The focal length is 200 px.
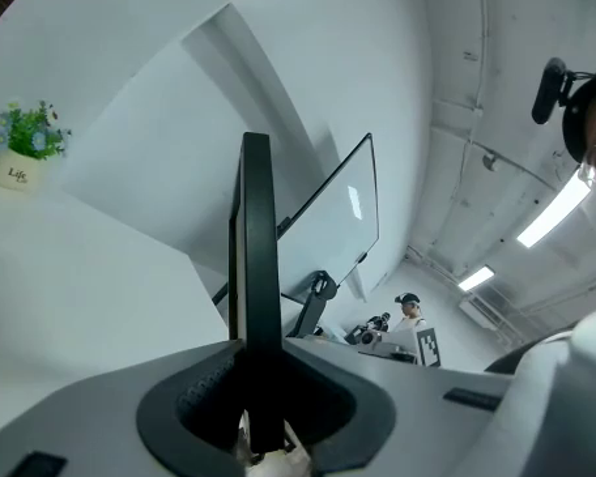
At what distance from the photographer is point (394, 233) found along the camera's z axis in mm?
2800

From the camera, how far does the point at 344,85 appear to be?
0.817 m

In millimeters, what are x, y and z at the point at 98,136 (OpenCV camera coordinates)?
(-574, -320, 366)

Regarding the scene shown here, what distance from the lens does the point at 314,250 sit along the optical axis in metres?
1.095

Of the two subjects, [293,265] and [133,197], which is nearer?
[133,197]

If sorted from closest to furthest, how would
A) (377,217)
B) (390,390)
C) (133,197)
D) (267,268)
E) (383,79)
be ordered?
(390,390), (267,268), (133,197), (383,79), (377,217)

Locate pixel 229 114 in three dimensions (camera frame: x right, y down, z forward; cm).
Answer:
(-25.3, -49.9, 67.8)

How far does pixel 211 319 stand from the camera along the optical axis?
1.567 feet

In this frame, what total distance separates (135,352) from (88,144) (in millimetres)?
583

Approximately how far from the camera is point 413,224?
346.5 centimetres

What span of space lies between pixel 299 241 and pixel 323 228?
0.543 ft

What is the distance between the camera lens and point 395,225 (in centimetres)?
263.8

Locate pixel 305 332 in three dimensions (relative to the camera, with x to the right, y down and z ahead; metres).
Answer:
(0.058, 0.575, 1.152)

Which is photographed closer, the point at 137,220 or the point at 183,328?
the point at 183,328

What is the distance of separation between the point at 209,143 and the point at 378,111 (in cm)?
103.4

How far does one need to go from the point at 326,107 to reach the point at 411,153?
1419 millimetres

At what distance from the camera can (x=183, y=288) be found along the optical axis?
1.598 feet

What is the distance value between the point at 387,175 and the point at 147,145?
1724mm

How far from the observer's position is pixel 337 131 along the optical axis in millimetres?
946

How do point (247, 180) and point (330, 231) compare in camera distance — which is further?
point (330, 231)

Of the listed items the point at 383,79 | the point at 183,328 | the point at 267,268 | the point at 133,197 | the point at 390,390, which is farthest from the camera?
the point at 383,79

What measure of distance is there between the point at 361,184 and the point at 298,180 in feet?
1.158

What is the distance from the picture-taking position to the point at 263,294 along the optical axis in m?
0.093
